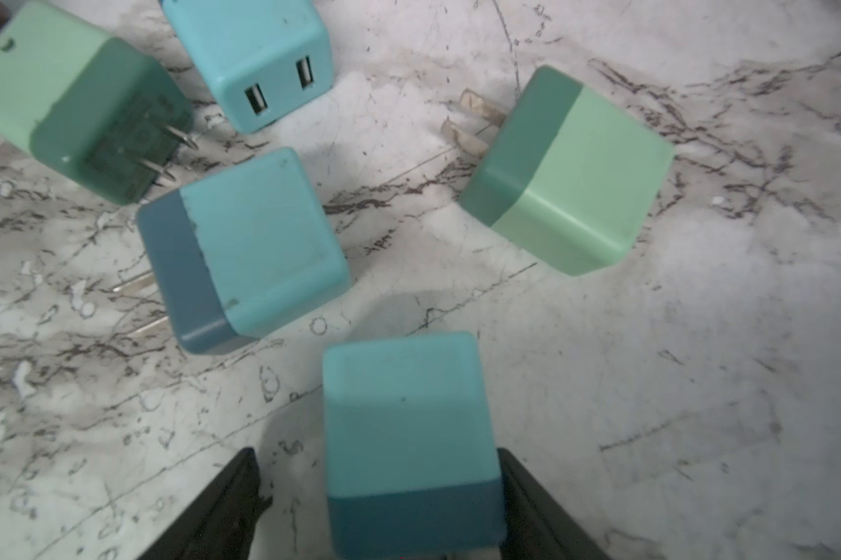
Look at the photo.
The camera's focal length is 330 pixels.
What move in the plane perpendicular to the gripper's axis makes the tool tip face the teal plug at (x=410, y=432) head-on, in millimeters?
Answer:
8 millimetres right, 24 millimetres up
